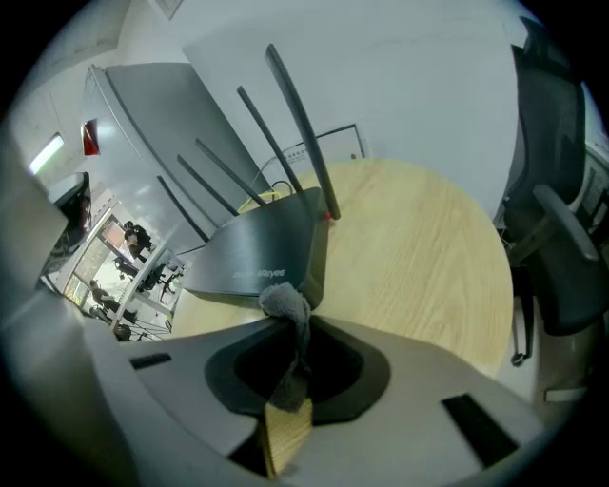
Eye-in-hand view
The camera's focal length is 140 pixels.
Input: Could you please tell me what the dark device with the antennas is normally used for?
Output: It is a router, normally used to provide a wireless internet connection.
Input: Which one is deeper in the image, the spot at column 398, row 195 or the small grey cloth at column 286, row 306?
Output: the spot at column 398, row 195
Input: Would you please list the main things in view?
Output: In view are a router with antennas, a round wooden table, a grey piece of fabric, a gripper, a black office chair and a tall grey cabinet.
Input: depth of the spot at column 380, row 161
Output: 28.5 cm
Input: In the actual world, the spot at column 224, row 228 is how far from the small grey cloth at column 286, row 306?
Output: 25.0 cm
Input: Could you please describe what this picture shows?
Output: A fisheye view from a gripper shows it holding a piece of grey fabric in front of a dark router with several antennas on a round wooden table, with a black office chair to the right and a busy room in the background on the left.
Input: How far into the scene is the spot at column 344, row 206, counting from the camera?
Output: 22.5 cm
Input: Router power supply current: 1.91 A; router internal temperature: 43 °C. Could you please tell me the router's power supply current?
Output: The router's power supply current is 1.91 A.
